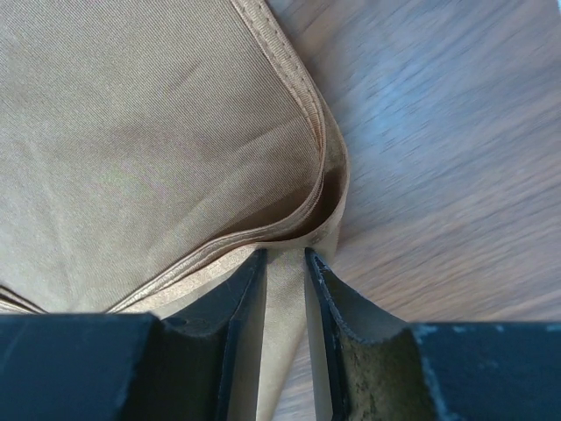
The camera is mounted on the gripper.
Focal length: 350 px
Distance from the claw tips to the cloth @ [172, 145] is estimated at 2.5 inches.
